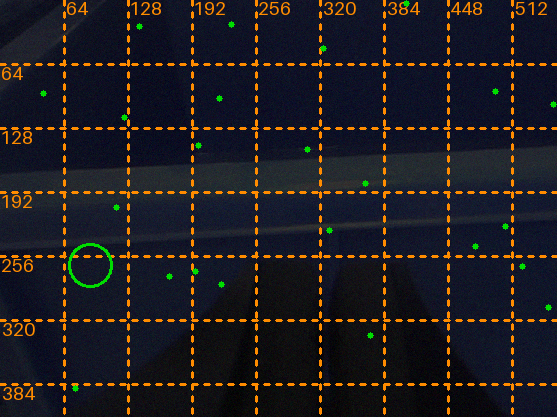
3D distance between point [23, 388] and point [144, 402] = 17 cm
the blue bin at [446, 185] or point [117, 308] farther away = point [117, 308]
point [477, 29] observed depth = 46 cm
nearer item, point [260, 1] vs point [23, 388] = point [23, 388]
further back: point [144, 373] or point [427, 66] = point [427, 66]
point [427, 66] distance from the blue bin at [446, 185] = 35 cm
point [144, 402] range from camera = 8 cm
